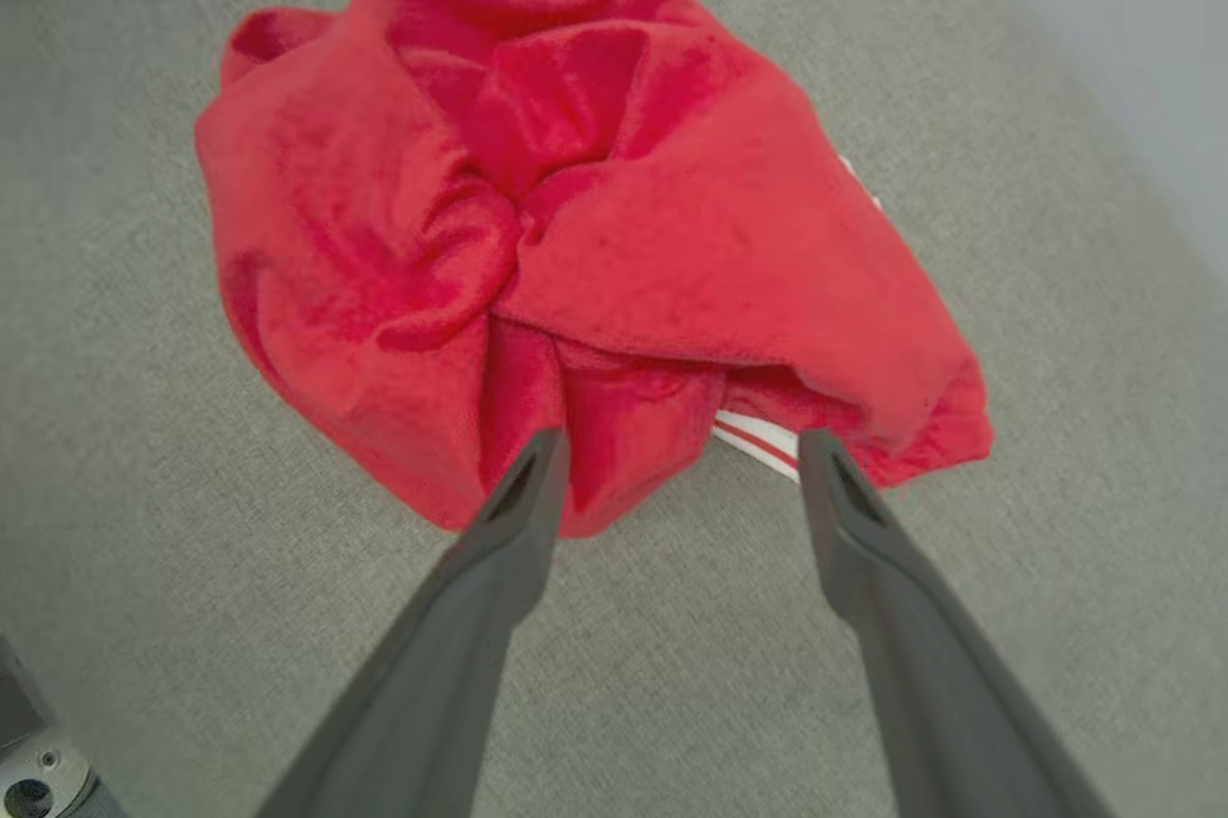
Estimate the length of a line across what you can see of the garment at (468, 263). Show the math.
Physical span ≈ 17.0 cm
Endpoints: (225, 304), (869, 197)
Span in the image = √((869 - 225)² + (304 - 197)²) = 653 px
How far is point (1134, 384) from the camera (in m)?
0.247
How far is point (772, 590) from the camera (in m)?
0.197
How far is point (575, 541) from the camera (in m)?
0.189
